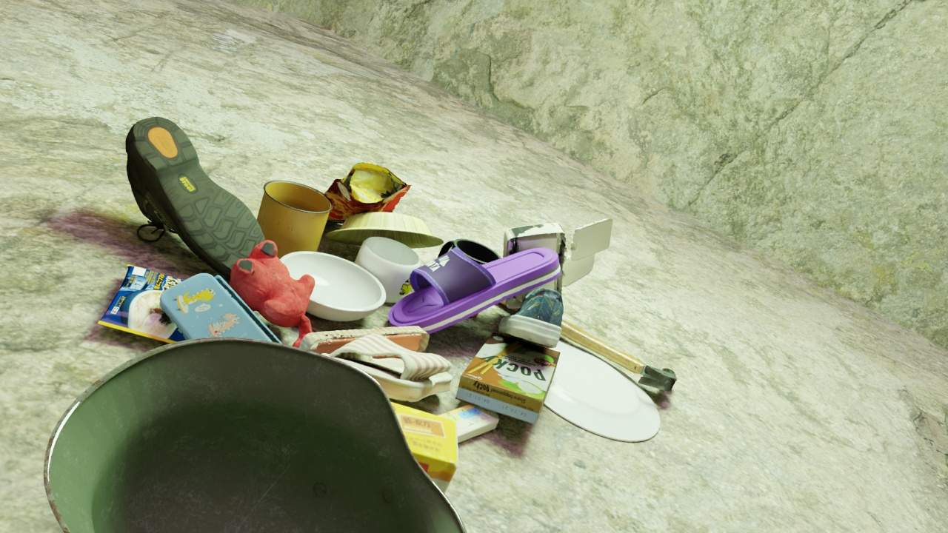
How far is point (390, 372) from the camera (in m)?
0.701
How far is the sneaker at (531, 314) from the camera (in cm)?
98.5
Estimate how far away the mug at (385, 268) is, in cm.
102.9
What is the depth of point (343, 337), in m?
0.795
